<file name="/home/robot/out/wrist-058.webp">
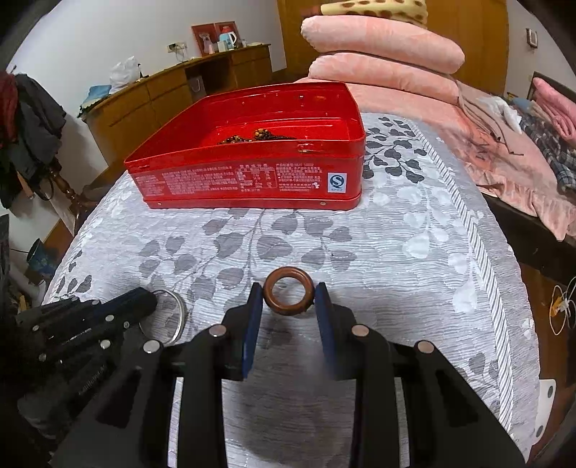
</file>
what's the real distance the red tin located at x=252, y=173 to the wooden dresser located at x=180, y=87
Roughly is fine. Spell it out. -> One hundred seventy-nine centimetres
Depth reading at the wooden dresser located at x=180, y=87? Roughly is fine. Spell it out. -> One hundred twenty-nine centimetres
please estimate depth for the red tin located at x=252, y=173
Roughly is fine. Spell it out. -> Seventeen centimetres
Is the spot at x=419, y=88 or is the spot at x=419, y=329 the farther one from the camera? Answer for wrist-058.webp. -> The spot at x=419, y=88
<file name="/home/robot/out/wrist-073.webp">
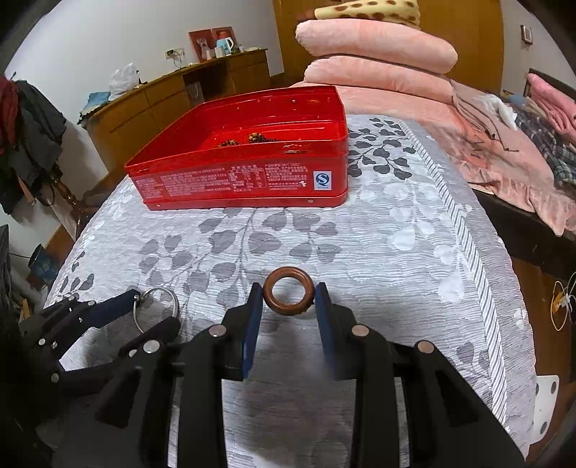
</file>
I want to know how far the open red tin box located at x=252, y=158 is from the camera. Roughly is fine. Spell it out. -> Seventeen centimetres
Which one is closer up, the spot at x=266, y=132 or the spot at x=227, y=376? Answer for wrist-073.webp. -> The spot at x=227, y=376
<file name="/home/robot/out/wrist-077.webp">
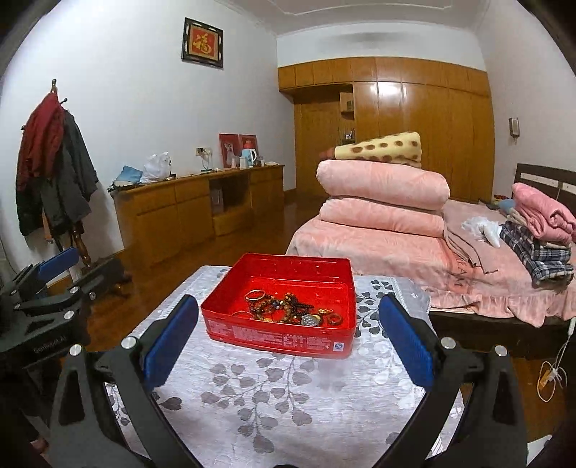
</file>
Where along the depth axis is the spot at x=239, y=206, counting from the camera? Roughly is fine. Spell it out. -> Two hundred forty centimetres
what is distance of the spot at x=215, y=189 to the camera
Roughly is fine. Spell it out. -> Two hundred three centimetres
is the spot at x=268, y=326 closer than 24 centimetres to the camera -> No
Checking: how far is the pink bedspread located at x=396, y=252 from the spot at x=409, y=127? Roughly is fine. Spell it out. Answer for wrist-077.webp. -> Two hundred seventy-six centimetres
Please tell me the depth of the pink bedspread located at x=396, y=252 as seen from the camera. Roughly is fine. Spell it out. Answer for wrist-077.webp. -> Seventy-nine centimetres
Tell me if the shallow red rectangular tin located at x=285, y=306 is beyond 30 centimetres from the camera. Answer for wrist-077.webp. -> Yes
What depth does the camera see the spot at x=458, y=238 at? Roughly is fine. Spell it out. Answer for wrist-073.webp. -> Sixteen centimetres
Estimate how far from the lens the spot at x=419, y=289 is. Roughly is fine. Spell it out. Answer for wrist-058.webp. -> Thirteen centimetres
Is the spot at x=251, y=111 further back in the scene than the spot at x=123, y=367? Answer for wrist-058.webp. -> Yes
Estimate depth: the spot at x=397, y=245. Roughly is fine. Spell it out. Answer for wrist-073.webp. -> Sixteen centimetres
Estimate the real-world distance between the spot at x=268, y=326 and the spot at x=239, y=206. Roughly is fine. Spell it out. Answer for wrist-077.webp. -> Two hundred twenty-one centimetres
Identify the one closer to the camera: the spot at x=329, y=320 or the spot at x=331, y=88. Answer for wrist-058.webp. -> The spot at x=329, y=320
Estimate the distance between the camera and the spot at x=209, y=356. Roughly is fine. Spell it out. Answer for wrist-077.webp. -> Thirty centimetres
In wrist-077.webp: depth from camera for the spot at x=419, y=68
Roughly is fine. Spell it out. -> Two hundred fifteen centimetres
